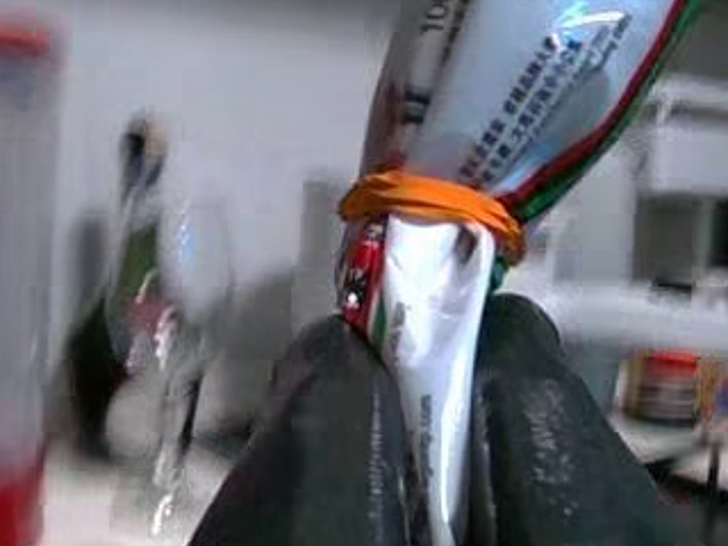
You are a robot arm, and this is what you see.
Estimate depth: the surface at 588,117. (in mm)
93 mm
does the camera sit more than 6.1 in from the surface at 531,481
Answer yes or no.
No
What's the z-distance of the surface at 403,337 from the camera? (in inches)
3.2 in
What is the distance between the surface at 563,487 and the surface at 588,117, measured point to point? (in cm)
4.2 cm
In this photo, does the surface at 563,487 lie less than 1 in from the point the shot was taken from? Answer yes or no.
No
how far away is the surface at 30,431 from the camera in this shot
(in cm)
49.3 cm
